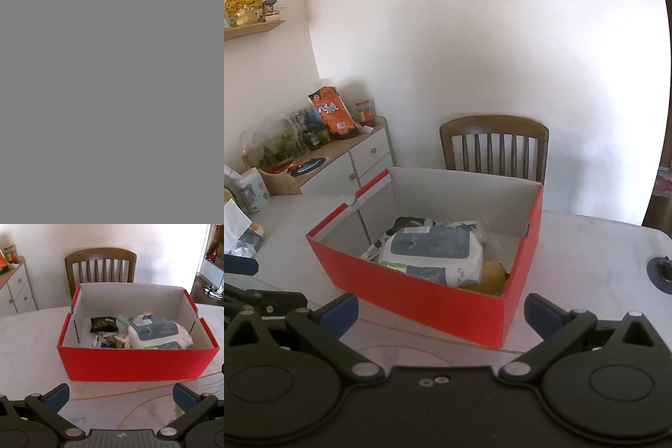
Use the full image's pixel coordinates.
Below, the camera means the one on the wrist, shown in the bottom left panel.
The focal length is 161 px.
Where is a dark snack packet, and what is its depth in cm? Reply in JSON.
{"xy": [104, 324], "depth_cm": 38.7}
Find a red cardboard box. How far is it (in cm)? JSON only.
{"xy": [138, 363], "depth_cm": 26.5}
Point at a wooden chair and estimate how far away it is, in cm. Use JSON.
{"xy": [101, 255], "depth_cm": 90.3}
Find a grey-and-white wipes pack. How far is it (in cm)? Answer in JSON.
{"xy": [157, 333], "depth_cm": 28.7}
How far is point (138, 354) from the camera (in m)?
0.245
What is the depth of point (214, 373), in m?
0.341
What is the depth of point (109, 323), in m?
0.388
